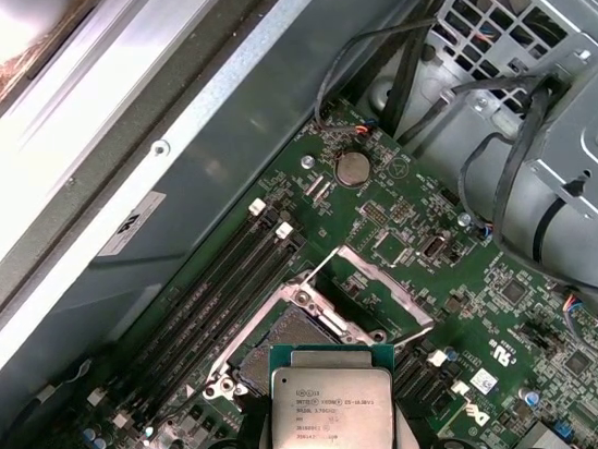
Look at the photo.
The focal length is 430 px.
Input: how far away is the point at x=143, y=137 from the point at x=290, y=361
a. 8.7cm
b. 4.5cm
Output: a
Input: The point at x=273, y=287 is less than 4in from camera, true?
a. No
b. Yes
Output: a
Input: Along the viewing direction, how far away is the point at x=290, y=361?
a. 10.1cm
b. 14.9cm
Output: b
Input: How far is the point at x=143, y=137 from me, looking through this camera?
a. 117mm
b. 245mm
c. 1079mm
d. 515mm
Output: a
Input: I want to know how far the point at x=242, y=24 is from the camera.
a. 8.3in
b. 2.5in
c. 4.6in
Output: c
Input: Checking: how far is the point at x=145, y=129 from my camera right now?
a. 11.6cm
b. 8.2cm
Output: a
